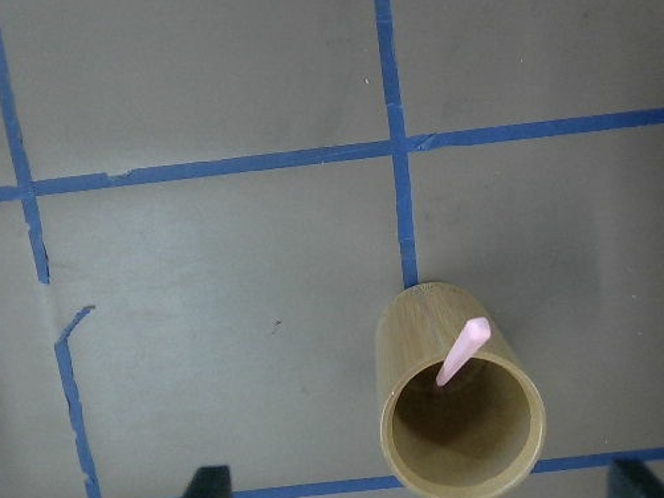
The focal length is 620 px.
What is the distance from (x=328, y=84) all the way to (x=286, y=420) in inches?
9.21

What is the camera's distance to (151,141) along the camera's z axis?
405mm

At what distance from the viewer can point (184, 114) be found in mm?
400

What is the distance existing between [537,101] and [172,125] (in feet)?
0.763

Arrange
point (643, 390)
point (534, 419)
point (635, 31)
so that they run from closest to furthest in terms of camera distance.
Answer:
point (534, 419) → point (635, 31) → point (643, 390)

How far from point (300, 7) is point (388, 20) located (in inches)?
2.17

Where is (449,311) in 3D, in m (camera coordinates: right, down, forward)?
(0.067, 0.036, 0.349)

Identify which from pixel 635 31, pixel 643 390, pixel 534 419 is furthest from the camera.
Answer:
pixel 643 390

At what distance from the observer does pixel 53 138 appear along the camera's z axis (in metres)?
0.408

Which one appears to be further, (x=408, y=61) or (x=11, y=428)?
(x=11, y=428)

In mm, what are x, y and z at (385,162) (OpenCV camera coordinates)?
(34, -56, 399)

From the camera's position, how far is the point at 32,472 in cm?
46.1

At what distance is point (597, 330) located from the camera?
414mm

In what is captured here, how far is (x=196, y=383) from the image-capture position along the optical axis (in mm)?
439

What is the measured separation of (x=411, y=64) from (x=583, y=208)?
0.481 ft

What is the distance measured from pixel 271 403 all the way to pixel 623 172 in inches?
11.25

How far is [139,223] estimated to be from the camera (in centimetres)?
41.7

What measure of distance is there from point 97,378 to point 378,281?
8.22 inches

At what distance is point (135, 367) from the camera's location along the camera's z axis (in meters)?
0.439

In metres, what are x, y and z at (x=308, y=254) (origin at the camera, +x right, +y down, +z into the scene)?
(-0.016, 0.004, 0.415)

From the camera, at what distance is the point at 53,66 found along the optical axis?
399 millimetres

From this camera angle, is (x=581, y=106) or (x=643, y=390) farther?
(x=643, y=390)
